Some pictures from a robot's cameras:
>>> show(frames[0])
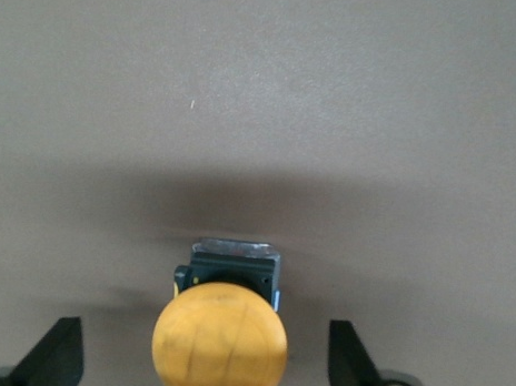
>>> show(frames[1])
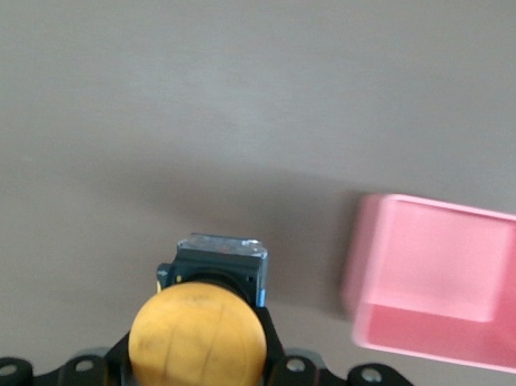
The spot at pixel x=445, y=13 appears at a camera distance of 346mm.
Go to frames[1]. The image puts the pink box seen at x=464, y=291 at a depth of 375mm.
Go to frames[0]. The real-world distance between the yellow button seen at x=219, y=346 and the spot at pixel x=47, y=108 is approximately 136mm.
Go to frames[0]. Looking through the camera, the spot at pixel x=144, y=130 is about 192mm away.
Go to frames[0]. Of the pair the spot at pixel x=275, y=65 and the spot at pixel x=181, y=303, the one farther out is the spot at pixel x=275, y=65.
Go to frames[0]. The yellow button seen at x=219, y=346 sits 122mm from the camera.
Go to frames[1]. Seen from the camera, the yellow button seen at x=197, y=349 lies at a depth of 117mm.
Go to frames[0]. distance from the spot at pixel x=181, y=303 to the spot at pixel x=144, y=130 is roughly 95mm
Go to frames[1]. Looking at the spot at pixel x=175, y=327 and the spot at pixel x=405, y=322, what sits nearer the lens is the spot at pixel x=175, y=327.
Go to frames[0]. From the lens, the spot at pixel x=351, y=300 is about 203mm away.
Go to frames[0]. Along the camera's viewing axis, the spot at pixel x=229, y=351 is 123mm out.
